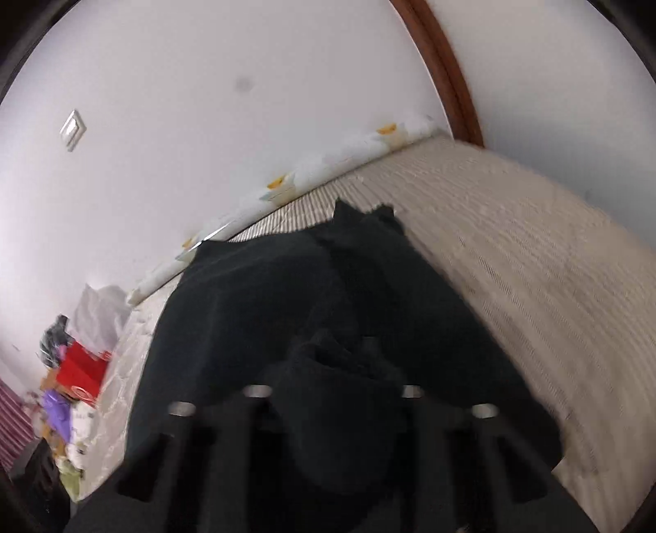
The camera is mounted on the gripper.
**Who's closer to the camera, the point at <505, 226> or the point at <238, 140>?**
The point at <505, 226>

**Between the point at <474, 309> and the point at <505, 226>, how far is it?**
106 mm

**What depth would a depth sensor at the camera report for the point at <369, 293>?**
180 mm

**I want to know how far the point at <471, 155> is from the camera.**
331 mm

**I want to know how far the point at <474, 309> is from the camera.**
166 mm

**distance from camera to the point at <284, 103>?**
394 mm

